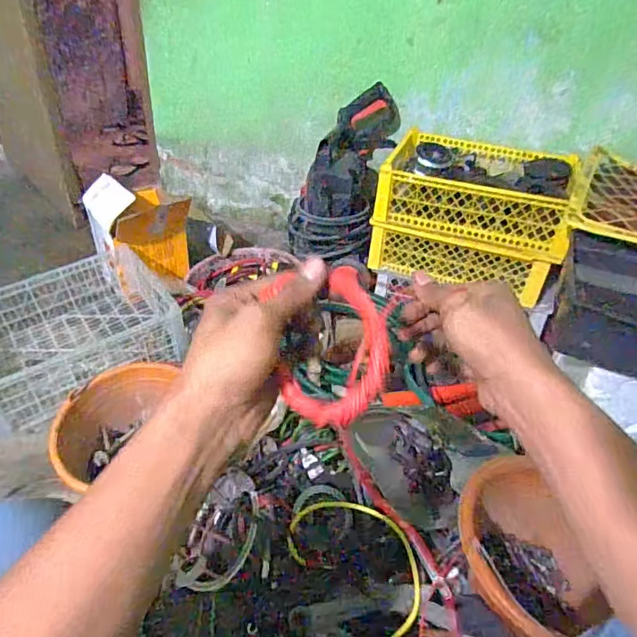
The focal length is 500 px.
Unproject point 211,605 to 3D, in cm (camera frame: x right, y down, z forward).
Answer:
(-16.0, 42.7, 73.5)

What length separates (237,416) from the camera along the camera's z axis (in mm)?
292

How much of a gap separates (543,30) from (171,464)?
1.244 meters

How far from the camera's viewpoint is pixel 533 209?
1.028 meters

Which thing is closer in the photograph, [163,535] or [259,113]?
[163,535]

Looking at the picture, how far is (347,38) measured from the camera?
1289 mm

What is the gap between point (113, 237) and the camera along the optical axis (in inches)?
46.52

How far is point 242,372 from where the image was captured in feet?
0.962

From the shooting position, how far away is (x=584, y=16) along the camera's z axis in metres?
1.057

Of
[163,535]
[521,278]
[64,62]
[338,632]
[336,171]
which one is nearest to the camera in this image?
[163,535]

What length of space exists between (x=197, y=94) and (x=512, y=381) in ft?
4.754

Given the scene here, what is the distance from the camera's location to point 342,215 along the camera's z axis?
1.290 metres

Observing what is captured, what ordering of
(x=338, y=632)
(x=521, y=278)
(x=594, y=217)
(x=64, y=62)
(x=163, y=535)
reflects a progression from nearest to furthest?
(x=163, y=535) → (x=338, y=632) → (x=594, y=217) → (x=521, y=278) → (x=64, y=62)

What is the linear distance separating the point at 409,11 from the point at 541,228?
2.025 feet

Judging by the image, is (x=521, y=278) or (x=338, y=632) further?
(x=521, y=278)

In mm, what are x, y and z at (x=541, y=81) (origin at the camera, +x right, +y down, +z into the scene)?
(511, -542, 1159)

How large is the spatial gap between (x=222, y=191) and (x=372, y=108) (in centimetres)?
57.9

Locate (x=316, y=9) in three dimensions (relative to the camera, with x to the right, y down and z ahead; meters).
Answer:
(-0.005, -0.791, 1.283)

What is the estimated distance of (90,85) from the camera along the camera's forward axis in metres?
2.095

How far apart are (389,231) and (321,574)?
747 millimetres

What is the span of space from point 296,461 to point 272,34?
3.693 ft

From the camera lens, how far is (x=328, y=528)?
0.807 meters

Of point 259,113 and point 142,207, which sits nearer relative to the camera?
point 142,207
